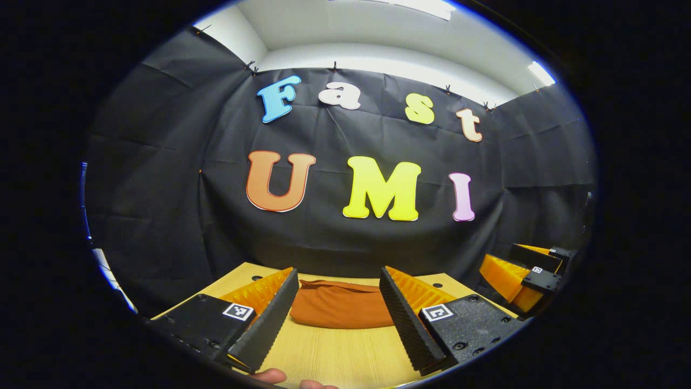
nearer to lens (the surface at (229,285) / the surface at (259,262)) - The surface at (229,285)
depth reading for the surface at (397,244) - 738 millimeters
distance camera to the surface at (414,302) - 79 millimeters
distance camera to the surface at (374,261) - 749 millimeters
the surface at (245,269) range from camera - 661 millimeters
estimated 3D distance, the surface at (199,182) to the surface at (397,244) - 1017 millimeters
